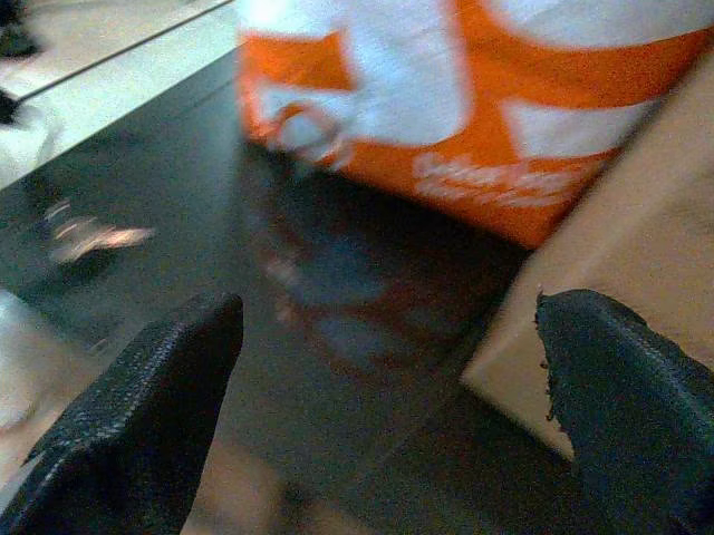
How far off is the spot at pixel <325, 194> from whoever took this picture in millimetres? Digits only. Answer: 339
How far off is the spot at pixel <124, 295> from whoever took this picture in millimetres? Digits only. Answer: 266
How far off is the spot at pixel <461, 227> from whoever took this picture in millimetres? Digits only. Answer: 338
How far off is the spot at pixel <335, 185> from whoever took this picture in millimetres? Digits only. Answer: 346
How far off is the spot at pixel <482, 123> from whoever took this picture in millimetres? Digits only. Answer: 262
